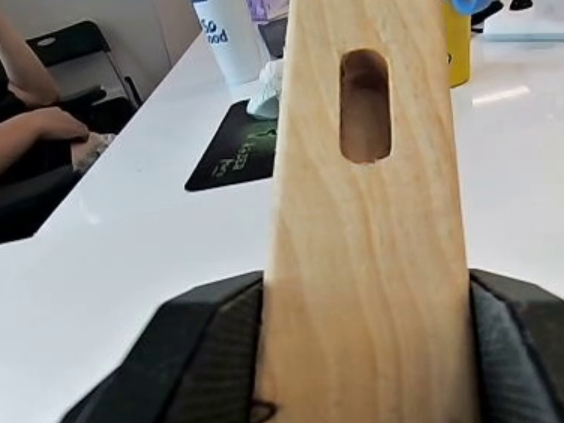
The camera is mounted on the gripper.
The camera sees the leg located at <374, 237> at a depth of 9 cm.
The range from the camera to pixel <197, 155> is 61 cm.
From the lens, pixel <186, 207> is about 49 cm away.
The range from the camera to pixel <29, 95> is 129 cm.
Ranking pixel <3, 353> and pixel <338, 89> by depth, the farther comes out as pixel <3, 353>.
